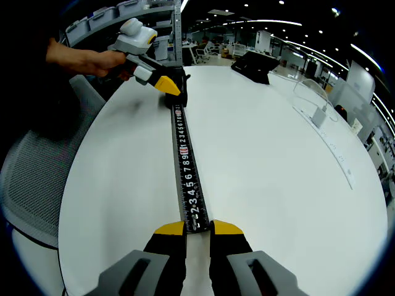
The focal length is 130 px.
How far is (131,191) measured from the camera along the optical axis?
0.146m

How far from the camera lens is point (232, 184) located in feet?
0.514

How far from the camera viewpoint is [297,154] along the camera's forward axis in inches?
7.47

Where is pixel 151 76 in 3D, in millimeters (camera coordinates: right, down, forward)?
(-88, -151, 198)

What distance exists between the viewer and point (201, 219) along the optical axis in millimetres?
112

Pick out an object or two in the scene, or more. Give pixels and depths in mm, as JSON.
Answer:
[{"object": "blade", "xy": [184, 160], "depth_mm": 163}]

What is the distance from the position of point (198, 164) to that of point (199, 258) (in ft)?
0.380

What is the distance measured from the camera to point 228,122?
0.771 ft

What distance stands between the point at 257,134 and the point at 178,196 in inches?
6.70

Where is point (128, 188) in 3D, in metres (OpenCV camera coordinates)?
(-0.090, 0.041, 0.148)

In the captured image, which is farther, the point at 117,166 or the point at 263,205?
the point at 117,166

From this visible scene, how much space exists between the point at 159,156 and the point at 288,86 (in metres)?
0.659

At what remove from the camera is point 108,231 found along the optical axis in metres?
0.110

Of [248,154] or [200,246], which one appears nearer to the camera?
[200,246]

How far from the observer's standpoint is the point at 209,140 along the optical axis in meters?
0.203

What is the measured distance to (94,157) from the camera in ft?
0.586

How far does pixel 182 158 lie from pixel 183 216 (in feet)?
0.238

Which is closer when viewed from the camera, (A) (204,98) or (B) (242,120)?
(B) (242,120)
